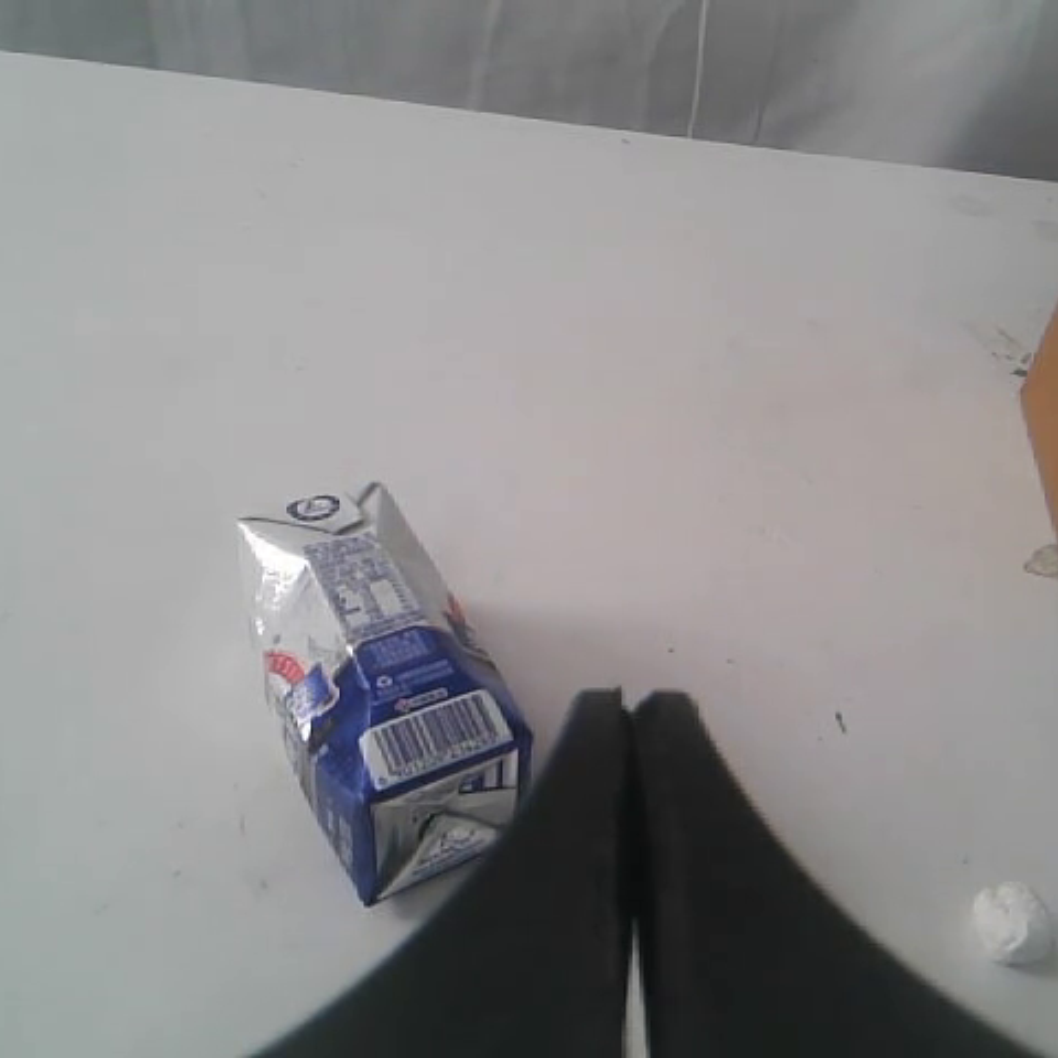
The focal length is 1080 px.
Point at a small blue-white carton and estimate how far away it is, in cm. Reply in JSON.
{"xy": [378, 706], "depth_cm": 24.7}
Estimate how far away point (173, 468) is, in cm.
38.0
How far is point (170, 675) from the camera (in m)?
0.307
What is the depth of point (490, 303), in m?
0.505
